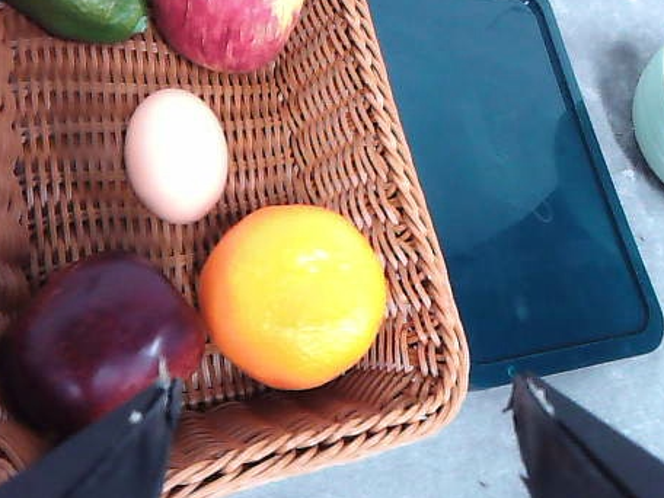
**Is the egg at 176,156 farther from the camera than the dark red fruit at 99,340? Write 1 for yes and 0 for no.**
1

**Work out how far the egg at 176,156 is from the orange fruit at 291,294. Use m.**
0.079 m

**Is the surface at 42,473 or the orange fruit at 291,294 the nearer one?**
the surface at 42,473

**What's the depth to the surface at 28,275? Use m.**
0.281 m

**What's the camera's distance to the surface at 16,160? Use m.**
0.292 m

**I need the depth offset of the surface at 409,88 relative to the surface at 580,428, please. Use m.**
0.300 m

